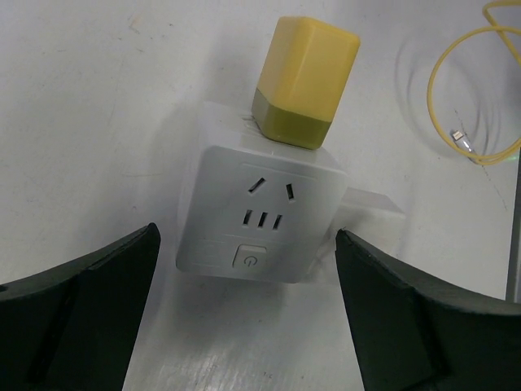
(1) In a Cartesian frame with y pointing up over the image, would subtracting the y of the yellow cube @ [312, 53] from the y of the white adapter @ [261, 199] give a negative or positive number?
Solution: negative
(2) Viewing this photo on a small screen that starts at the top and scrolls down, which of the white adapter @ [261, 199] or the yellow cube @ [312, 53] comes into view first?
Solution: the yellow cube
